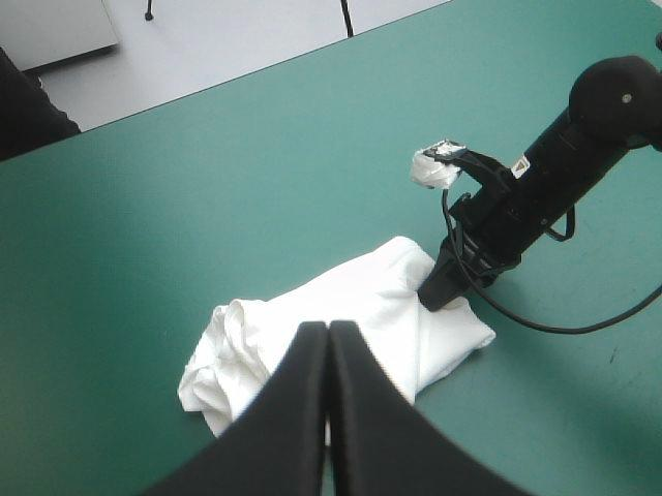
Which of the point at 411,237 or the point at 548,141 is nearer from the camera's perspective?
the point at 548,141

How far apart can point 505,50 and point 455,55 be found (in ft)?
0.22

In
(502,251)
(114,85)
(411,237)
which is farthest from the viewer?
(114,85)

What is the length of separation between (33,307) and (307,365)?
1.645 ft

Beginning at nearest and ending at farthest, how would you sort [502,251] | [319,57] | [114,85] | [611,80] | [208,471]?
[208,471] → [611,80] → [502,251] → [319,57] → [114,85]

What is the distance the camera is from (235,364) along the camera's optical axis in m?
0.46

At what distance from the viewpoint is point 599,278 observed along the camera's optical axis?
50.2 centimetres

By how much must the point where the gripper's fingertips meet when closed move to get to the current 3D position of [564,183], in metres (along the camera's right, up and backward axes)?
(0.166, 0.059, -0.244)

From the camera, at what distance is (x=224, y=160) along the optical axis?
0.60m

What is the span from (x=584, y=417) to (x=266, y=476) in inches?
17.75

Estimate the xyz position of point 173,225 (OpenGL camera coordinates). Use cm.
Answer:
(-16.5, -0.3, -55.2)

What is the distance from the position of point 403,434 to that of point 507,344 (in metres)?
0.43

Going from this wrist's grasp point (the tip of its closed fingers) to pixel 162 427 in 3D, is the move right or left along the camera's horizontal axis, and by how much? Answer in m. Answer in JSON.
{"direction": "left", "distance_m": 0.141}

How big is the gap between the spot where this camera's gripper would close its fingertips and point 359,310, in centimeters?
37.2

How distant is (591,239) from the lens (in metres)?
0.53

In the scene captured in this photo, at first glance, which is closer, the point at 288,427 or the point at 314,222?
the point at 288,427

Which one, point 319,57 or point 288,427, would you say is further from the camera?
point 319,57

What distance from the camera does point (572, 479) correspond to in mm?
406

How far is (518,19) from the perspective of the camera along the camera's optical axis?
0.72 meters

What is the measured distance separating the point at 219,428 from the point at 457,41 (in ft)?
1.86

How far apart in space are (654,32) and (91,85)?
1.66 m

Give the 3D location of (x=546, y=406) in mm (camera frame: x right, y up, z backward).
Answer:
(185, -156, -436)

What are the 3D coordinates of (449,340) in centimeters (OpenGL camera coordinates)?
(11.1, -10.7, -46.6)

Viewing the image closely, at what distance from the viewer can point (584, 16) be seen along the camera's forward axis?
28.46 inches

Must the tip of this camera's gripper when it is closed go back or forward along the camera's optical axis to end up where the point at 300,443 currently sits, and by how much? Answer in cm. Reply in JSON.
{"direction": "back", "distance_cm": 5.0}

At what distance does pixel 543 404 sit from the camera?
437mm

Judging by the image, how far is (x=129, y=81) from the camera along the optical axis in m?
1.79
